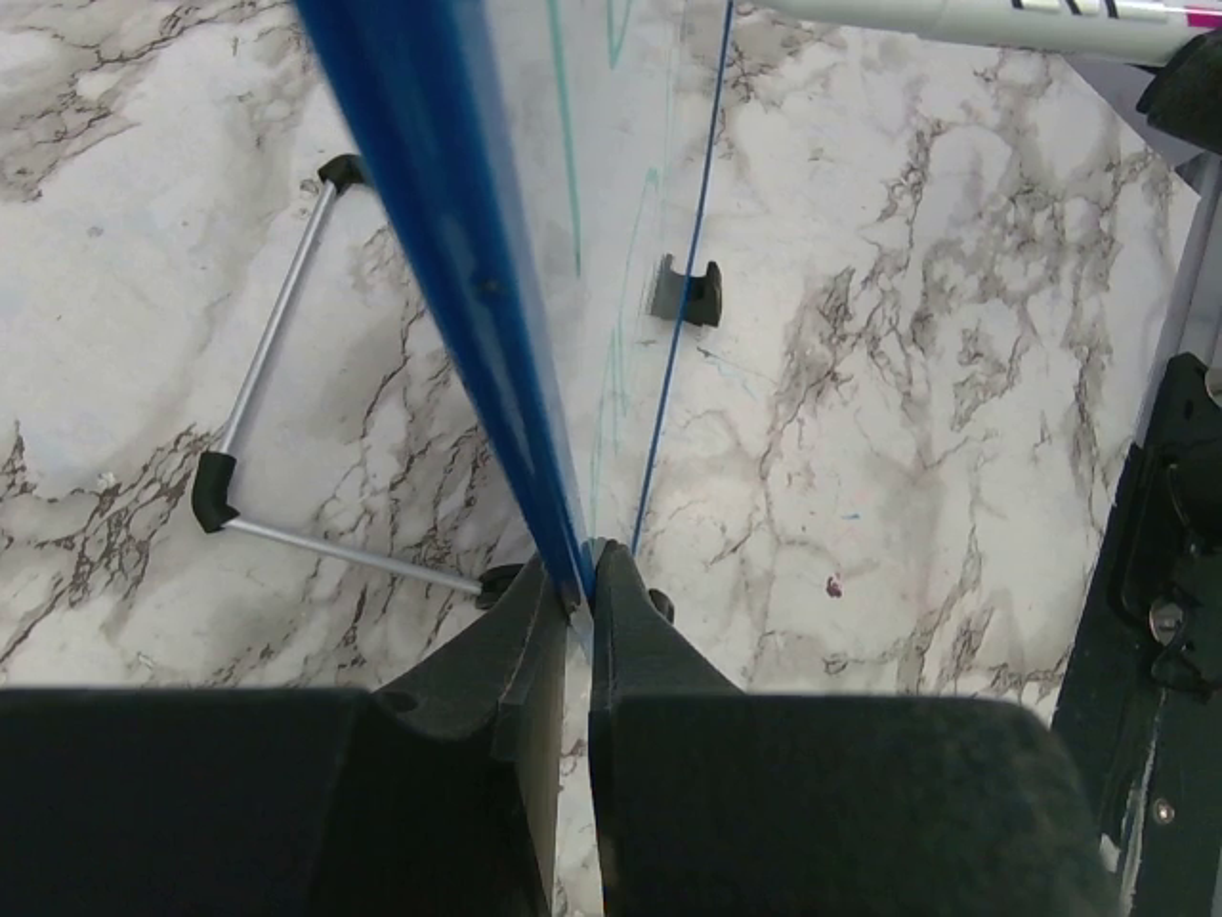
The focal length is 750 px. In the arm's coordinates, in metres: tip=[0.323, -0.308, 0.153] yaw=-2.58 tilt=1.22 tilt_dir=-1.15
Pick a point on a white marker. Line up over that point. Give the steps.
White marker: at (1121, 29)
Going straight down, the gripper lands at: (462, 630)
Offset right in the image ≈ 0.050 m
Offset up in the image ≈ 0.065 m
Image right, in the arm's axes = (cos(yaw), sin(yaw)) = (cos(-2.58), sin(-2.58)) = (-0.846, -0.533)
Image up, in the arm's axes = (-sin(yaw), cos(yaw)) = (0.533, -0.846)
Move = offset right × image right + offset up × image up = 0.050 × (-0.846, -0.533) + 0.065 × (0.533, -0.846) = (-0.008, -0.082) m
Goal = tip + move = (0.323, -0.308) + (-0.008, -0.082) = (0.315, -0.390) m
Length of the move = √((-0.008)² + (-0.082)²) = 0.082 m
Lined up already (within 0.02 m)? 0.082 ≥ 0.02, so no
